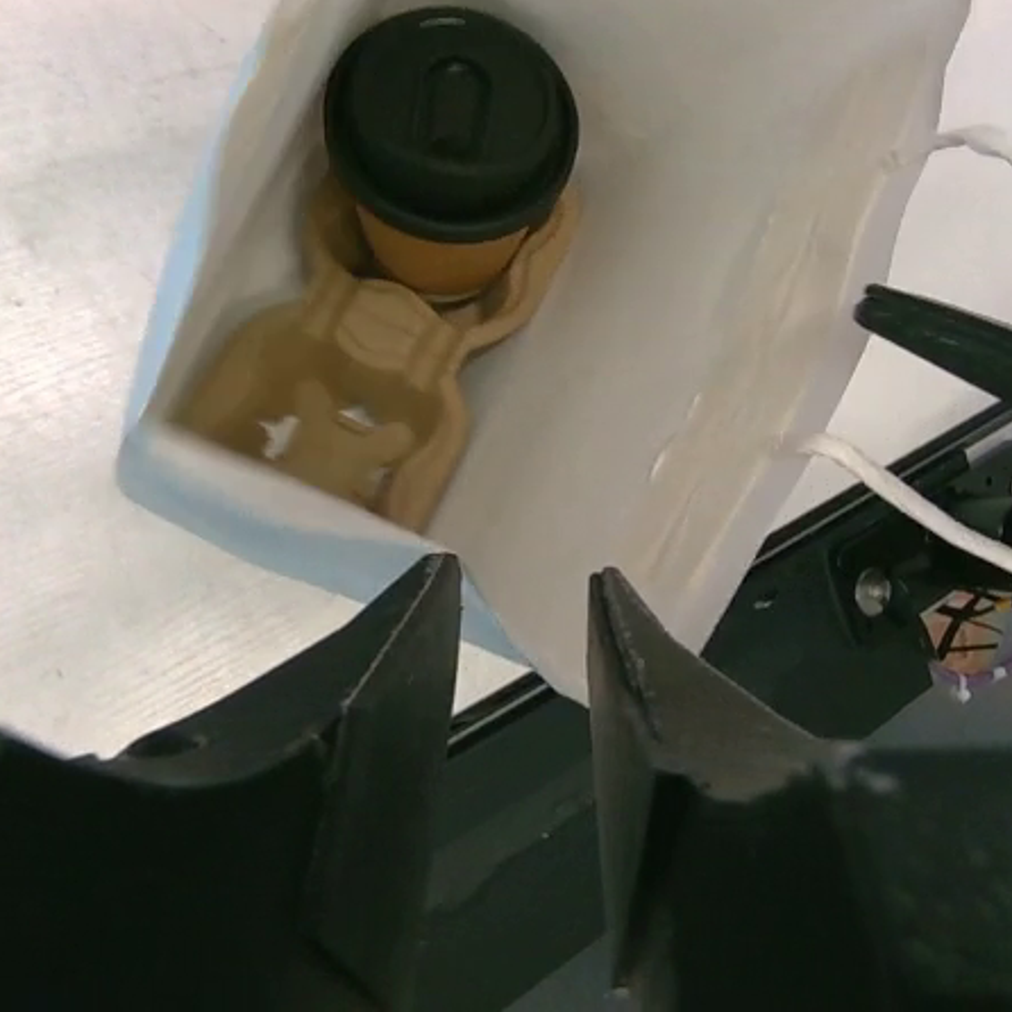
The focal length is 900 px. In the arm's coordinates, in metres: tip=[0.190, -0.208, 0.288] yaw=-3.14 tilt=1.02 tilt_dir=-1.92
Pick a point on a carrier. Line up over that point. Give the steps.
Carrier: at (341, 366)
Spot straight below the gripper: (243, 535)
Offset right in the picture ~ 0.030 m
Offset up in the picture ~ 0.071 m
Picture right, in the arm's axes = (cos(yaw), sin(yaw)) = (cos(-3.14), sin(-3.14)) = (-1.000, -0.002)
Picture up, in the arm's axes = (-sin(yaw), cos(yaw)) = (0.002, -1.000)
Move = offset right * picture right + offset up * picture up = 0.030 * (-1.000, -0.002) + 0.071 * (0.002, -1.000) = (-0.030, -0.071) m
Target = tip + move = (0.190, -0.208) + (-0.030, -0.071) = (0.160, -0.279) m
Distance to move = sqrt((-0.030)**2 + (-0.071)**2) = 0.077 m
Lined up to begin with (within 0.02 m)? 0.077 >= 0.02, so no
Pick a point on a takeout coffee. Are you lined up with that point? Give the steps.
Takeout coffee: at (450, 128)
Spot straight below the gripper: (243, 535)
Offset right in the picture ~ 0.043 m
Offset up in the picture ~ 0.141 m
Picture right, in the arm's axes = (cos(yaw), sin(yaw)) = (cos(-3.14), sin(-3.14)) = (-1.000, -0.002)
Picture up, in the arm's axes = (-sin(yaw), cos(yaw)) = (0.002, -1.000)
Move = offset right * picture right + offset up * picture up = 0.043 * (-1.000, -0.002) + 0.141 * (0.002, -1.000) = (-0.043, -0.141) m
Target = tip + move = (0.190, -0.208) + (-0.043, -0.141) = (0.147, -0.349) m
Distance to move = sqrt((-0.043)**2 + (-0.141)**2) = 0.147 m
Lined up (within 0.02 m)? 0.147 >= 0.02, so no
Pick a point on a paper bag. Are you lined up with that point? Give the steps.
Paper bag: at (738, 264)
Spot straight below the gripper: (243, 535)
Offset right in the picture ~ 0.105 m
Offset up in the picture ~ 0.085 m
Picture right, in the arm's axes = (cos(yaw), sin(yaw)) = (cos(-3.14), sin(-3.14)) = (-1.000, -0.002)
Picture up, in the arm's axes = (-sin(yaw), cos(yaw)) = (0.002, -1.000)
Move = offset right * picture right + offset up * picture up = 0.105 * (-1.000, -0.002) + 0.085 * (0.002, -1.000) = (-0.105, -0.085) m
Target = tip + move = (0.190, -0.208) + (-0.105, -0.085) = (0.085, -0.293) m
Distance to move = sqrt((-0.105)**2 + (-0.085)**2) = 0.135 m
Lined up (within 0.02 m)? 0.135 >= 0.02, so no
